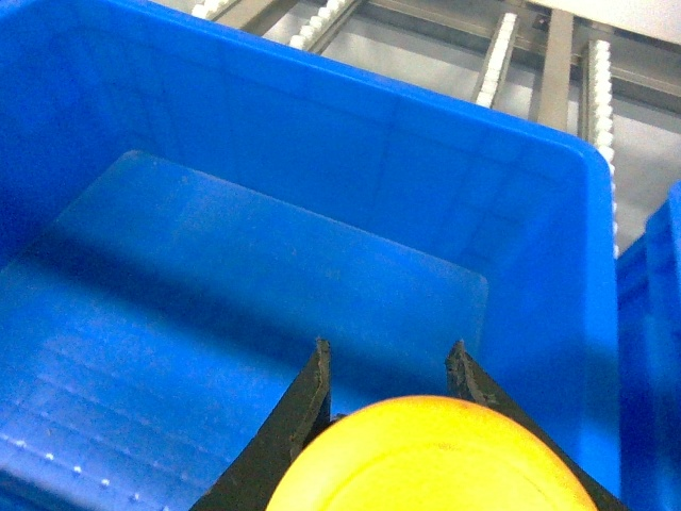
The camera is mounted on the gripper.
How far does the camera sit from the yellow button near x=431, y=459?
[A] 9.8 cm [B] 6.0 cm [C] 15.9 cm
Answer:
B
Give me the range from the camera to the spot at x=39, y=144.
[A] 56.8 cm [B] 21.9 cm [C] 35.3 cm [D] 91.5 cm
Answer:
C
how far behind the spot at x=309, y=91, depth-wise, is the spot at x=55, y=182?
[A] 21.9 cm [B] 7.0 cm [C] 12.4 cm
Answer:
B
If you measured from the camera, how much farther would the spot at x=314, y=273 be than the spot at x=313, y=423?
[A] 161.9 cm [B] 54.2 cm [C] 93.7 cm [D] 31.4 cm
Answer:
D
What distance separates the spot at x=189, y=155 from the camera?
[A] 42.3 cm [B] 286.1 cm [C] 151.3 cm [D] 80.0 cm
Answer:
A
